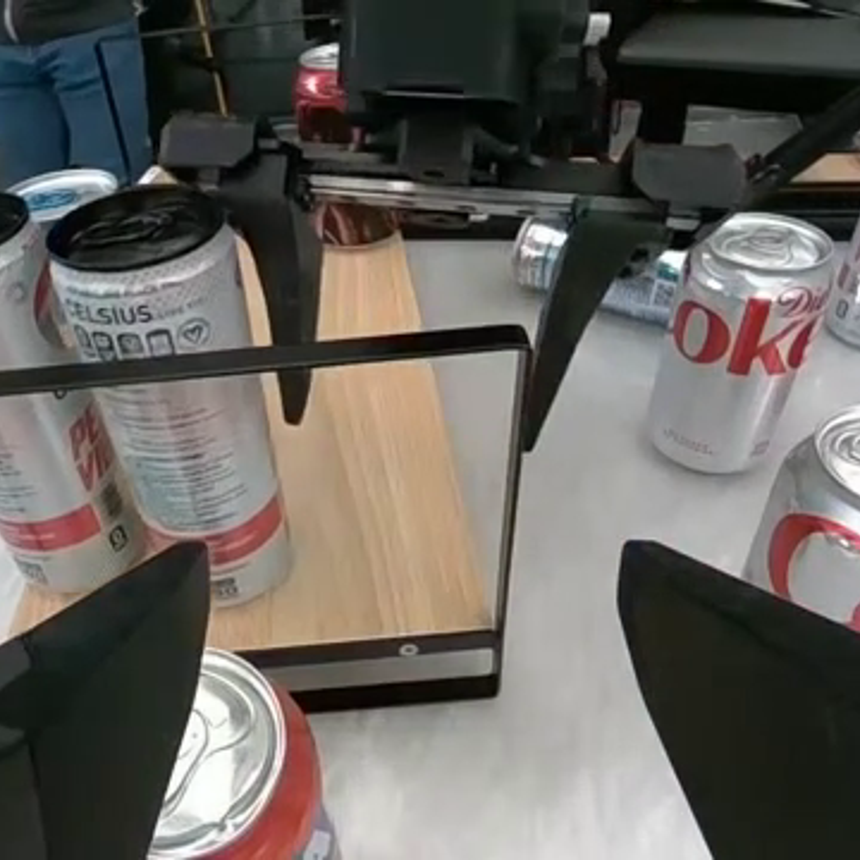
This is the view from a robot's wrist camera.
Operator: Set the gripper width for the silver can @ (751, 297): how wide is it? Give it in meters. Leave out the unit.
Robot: 0.061
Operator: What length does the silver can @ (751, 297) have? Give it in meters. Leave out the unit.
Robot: 0.127
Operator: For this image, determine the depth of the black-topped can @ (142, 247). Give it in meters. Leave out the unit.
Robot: 0.219
